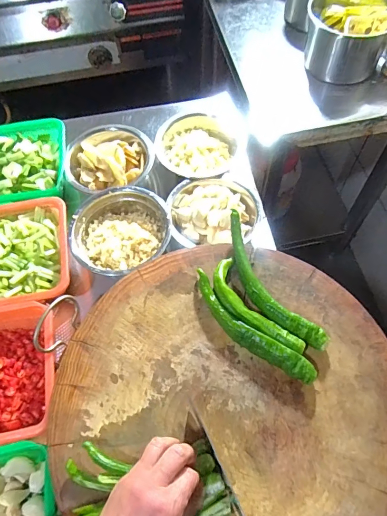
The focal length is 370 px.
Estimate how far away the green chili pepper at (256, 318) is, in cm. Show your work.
Endpoints: (221, 261), (301, 355)
Actual size ≈ 15.4 cm
Size in the image = √((301 - 221)² + (355 - 261)²) = 123 px
Distance = focal length · actual size / size in the image = 370 · 15.4 / 123 = 46.3 cm
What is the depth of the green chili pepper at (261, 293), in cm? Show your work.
Endpoints: (231, 220), (324, 348)
Actual size ≈ 20.3 cm
Size in the image = √((324 - 231)² + (348 - 220)²) = 158 px
Distance = focal length · actual size / size in the image = 370 · 20.3 / 158 = 47.5 cm
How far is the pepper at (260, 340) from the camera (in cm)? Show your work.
Endpoints: (197, 285), (312, 383)
Actual size ≈ 18.5 cm
Size in the image = √((312 - 197)² + (383 - 285)²) = 151 px
Distance = focal length · actual size / size in the image = 370 · 18.5 / 151 = 45.3 cm
